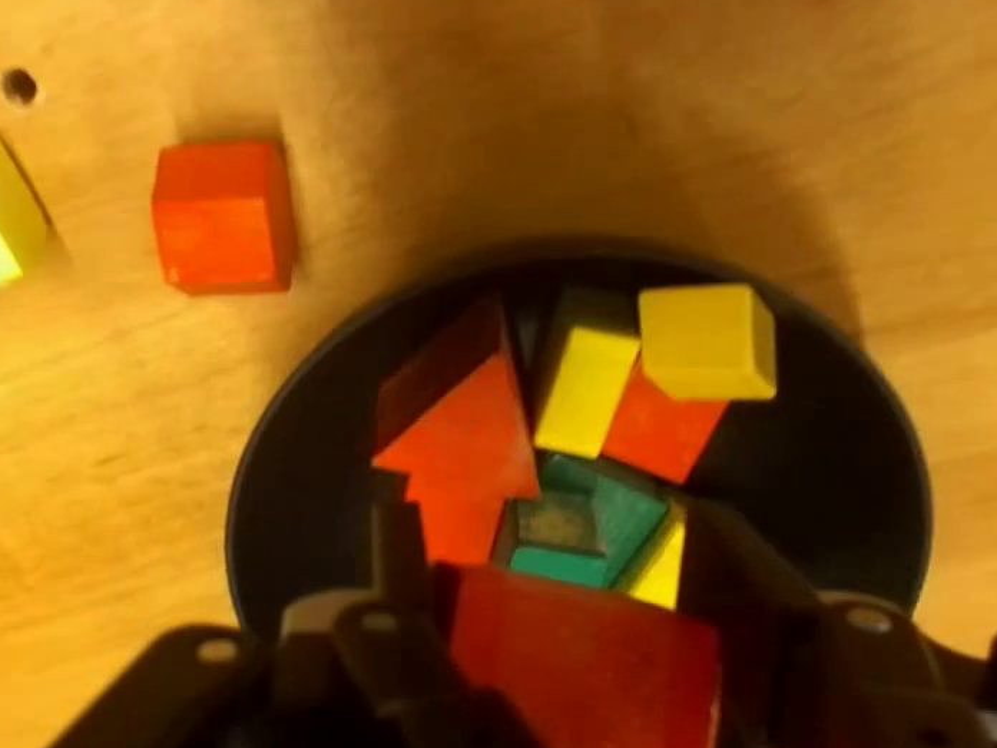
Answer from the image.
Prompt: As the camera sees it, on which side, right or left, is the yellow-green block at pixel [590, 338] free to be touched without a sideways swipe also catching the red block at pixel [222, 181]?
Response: Right

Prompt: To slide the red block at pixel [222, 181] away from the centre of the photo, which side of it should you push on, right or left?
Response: Right

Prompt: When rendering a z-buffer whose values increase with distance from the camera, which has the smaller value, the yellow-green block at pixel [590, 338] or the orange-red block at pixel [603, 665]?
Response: The orange-red block

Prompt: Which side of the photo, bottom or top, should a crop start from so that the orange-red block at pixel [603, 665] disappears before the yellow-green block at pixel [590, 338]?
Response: Bottom

